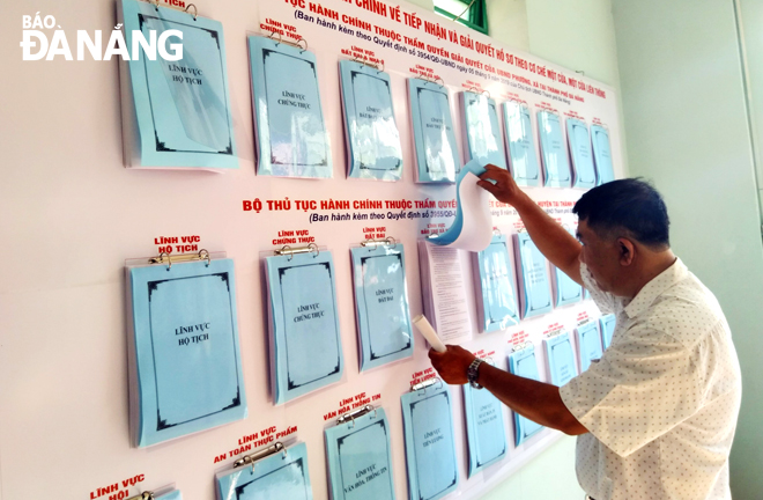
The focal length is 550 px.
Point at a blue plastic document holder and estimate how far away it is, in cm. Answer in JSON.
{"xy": [184, 350], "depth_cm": 94.7}
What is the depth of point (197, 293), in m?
0.969
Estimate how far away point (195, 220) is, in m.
1.004
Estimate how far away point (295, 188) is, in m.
1.151
